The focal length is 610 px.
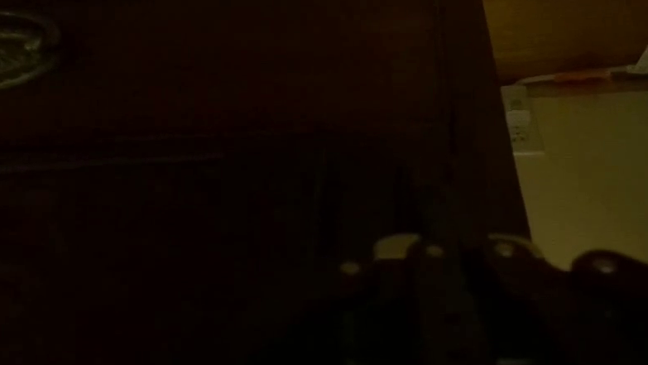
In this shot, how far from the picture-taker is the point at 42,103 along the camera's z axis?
0.270 meters

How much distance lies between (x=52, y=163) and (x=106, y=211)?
3.8cm

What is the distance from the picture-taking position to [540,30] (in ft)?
3.013

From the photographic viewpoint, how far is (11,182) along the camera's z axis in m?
0.220

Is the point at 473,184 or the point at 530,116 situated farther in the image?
the point at 530,116

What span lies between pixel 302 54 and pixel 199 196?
94 mm

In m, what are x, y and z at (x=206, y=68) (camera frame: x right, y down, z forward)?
(-0.053, -0.051, 0.271)

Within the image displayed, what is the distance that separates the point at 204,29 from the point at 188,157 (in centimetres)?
9.9

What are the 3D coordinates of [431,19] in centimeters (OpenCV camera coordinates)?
(4.9, -7.5, 27.4)

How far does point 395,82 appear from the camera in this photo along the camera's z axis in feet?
0.810

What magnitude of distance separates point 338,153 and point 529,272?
4.10 inches

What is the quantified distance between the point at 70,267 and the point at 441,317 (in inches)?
5.29

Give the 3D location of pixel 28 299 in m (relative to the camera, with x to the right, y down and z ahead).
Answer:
(-0.088, 0.035, 0.184)

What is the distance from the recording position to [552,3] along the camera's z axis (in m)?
0.884

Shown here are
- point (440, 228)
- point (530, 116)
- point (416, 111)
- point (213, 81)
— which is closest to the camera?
point (440, 228)

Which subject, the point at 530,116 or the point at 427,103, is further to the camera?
the point at 530,116

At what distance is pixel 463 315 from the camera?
10.0cm

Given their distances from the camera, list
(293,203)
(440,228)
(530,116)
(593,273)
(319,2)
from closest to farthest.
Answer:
(593,273)
(440,228)
(293,203)
(319,2)
(530,116)

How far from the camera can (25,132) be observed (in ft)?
0.839

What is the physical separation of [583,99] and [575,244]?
279mm

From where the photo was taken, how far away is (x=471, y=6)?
0.277 meters

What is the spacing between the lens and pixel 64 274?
18.9 centimetres

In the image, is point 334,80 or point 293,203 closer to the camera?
point 293,203
